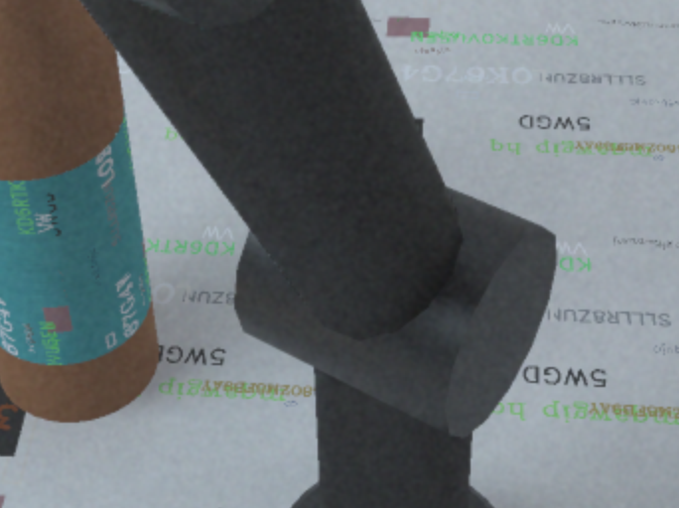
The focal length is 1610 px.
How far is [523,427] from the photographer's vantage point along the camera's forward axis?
2.357 ft

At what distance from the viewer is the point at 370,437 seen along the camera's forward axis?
0.54 m

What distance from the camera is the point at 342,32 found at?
35.9cm

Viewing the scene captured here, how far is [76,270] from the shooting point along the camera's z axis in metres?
0.66

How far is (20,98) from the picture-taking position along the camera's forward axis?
1.925ft
